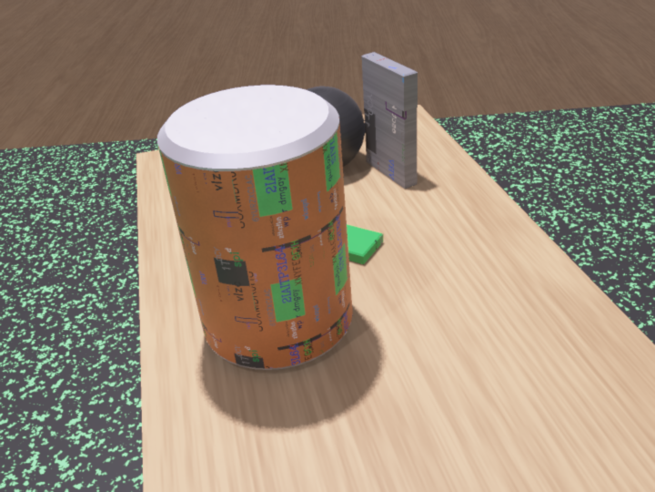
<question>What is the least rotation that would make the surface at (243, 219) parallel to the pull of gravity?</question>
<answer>0 degrees</answer>
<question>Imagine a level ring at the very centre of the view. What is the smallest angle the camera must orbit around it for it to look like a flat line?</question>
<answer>35 degrees</answer>
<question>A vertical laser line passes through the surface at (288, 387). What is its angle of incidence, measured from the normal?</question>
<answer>0 degrees</answer>
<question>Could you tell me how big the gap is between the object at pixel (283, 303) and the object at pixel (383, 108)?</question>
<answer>11 cm</answer>
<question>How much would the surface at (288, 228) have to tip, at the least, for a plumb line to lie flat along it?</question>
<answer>0 degrees</answer>
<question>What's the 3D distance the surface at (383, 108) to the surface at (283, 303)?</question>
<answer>19 cm</answer>
